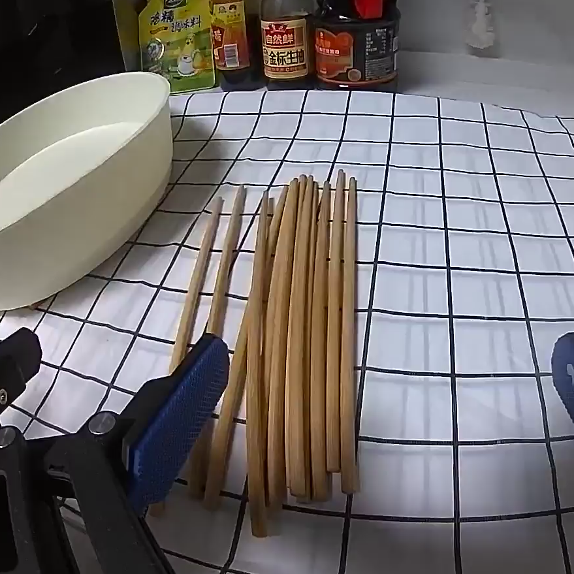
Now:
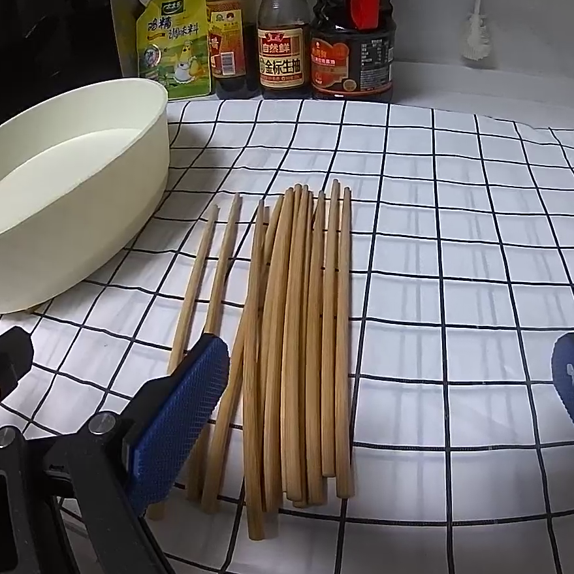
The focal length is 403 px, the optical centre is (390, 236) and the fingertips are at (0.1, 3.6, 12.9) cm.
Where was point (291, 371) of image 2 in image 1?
[296, 364]
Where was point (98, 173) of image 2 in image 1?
[100, 166]
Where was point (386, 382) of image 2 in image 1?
[392, 374]
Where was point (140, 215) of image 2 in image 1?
[143, 208]
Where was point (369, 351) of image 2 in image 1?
[374, 343]
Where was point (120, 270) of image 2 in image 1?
[123, 263]
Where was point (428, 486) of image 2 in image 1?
[434, 481]
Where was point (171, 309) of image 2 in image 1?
[175, 303]
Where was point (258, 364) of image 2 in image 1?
[262, 358]
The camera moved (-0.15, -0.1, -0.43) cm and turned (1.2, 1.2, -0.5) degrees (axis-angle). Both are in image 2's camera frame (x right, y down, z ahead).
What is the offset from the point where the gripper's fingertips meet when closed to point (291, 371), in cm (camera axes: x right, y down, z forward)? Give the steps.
Same point in image 1: (296, 364)
Lens distortion: small
Without the rotation = (296, 364) rotated by (-1.2, -1.2, 0.5) degrees = (285, 373)
Disparity in x = 285 - 291 = -6 px, too small to triangulate
Depth by eye: about 20.0 cm
Right of the camera: about -5.3 cm
Down from the camera: about 7.1 cm
From the fingertips = (right, down, depth) - fingertips = (-5.3, 7.1, 20.0) - (0.1, 3.6, 12.9) = (-5.4, 3.5, 7.1) cm
Between the fingers? no
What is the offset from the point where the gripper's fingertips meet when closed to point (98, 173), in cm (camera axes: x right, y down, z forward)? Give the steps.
Same point in image 1: (100, 166)
Lens distortion: too large to triangulate
Depth by eye: about 20.1 cm
Right of the camera: about -18.3 cm
Down from the camera: about -4.0 cm
From the fingertips = (right, down, depth) - fingertips = (-18.3, -4.0, 20.1) - (0.1, 3.6, 12.9) = (-18.4, -7.6, 7.2) cm
Between the fingers? no
